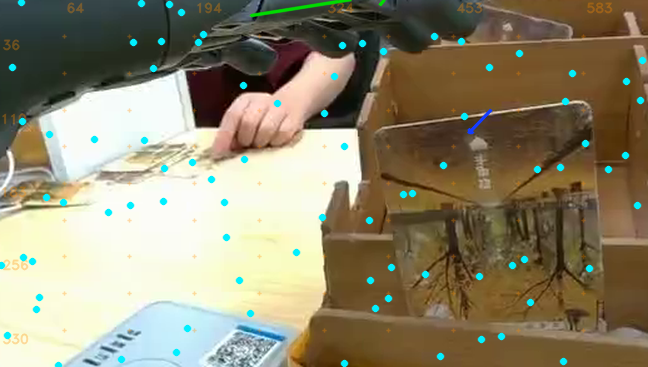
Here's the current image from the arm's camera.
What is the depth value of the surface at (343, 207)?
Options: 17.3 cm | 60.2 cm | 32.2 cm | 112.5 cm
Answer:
17.3 cm
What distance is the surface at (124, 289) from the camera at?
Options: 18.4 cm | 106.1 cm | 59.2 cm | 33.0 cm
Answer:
33.0 cm
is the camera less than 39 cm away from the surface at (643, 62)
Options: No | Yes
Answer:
Yes
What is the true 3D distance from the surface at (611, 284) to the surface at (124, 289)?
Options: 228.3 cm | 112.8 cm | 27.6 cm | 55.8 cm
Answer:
27.6 cm
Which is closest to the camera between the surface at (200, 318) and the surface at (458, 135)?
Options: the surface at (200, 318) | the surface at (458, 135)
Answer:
the surface at (458, 135)
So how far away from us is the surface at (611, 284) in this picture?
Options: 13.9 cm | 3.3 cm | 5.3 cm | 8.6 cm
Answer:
13.9 cm
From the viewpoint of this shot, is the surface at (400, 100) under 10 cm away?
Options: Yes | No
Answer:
No
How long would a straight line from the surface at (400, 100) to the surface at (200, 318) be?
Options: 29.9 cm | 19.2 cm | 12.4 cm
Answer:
12.4 cm
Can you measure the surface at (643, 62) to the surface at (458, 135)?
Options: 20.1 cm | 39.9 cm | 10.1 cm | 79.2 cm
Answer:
10.1 cm
